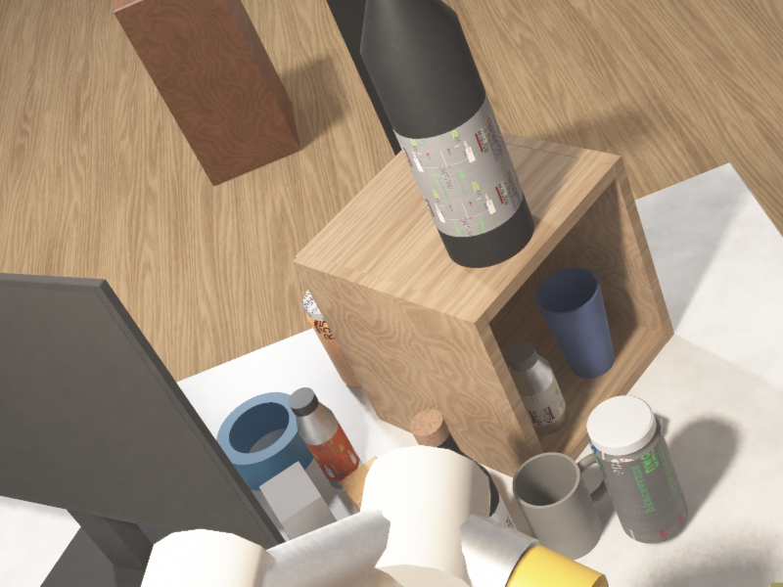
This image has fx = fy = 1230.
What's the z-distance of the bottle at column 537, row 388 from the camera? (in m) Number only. 1.25
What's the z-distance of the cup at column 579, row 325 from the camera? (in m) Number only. 1.27
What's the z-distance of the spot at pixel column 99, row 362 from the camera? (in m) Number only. 1.02
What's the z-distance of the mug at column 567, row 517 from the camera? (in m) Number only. 1.15
